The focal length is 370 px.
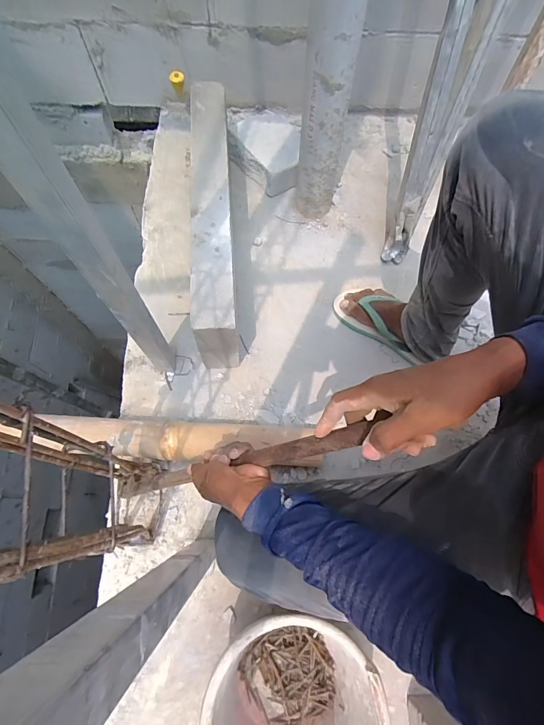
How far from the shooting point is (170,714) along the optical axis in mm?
589

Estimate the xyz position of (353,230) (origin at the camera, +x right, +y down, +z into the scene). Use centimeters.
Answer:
(20.4, -32.9, 92.3)

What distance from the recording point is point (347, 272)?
882mm

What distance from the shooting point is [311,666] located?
59.4 centimetres

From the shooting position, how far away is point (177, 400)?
76.9 centimetres

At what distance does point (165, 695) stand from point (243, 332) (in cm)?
65.1

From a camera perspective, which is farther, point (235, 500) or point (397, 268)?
point (397, 268)

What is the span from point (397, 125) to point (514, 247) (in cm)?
85.4

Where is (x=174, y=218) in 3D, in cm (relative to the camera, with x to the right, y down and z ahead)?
(-24.1, -35.7, 91.8)

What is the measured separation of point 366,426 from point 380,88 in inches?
40.20

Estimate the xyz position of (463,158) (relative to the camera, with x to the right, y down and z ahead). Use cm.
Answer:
(20.8, -22.2, 40.1)

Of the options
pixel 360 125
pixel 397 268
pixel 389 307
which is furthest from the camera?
pixel 360 125

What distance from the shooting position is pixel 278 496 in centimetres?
42.2

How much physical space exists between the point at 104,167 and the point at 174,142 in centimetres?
28.4

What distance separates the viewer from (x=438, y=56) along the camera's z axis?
583 mm

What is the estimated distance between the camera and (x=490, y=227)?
0.413 metres

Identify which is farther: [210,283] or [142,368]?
[142,368]

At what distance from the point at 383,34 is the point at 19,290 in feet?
5.092

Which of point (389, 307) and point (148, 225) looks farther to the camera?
point (148, 225)

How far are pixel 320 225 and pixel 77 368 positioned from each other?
1.695 meters

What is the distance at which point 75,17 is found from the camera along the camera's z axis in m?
0.836

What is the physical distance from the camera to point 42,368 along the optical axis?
1755 mm

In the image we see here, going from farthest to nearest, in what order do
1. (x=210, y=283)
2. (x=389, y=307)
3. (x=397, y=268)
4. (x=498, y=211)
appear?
(x=397, y=268) > (x=389, y=307) > (x=210, y=283) > (x=498, y=211)
